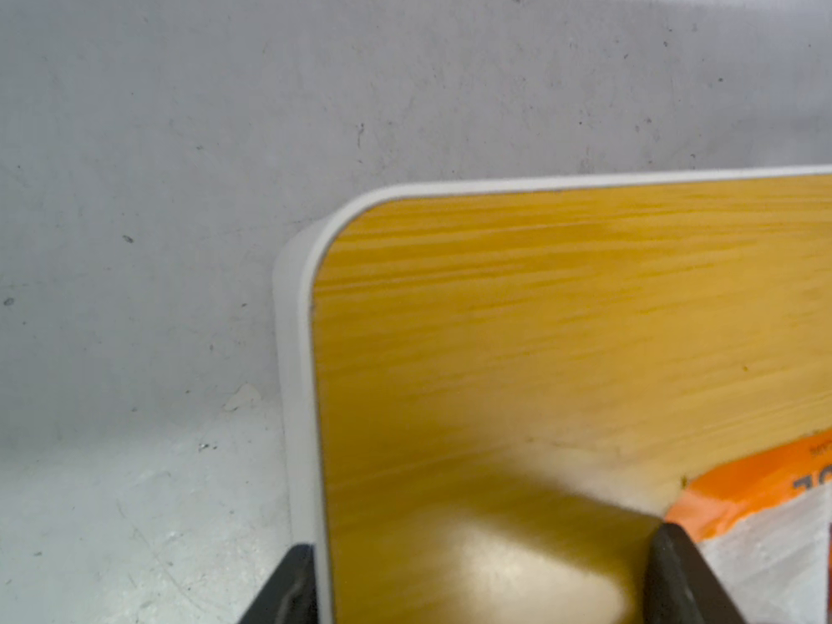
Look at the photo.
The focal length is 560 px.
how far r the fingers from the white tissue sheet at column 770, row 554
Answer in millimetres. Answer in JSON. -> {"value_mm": 57}
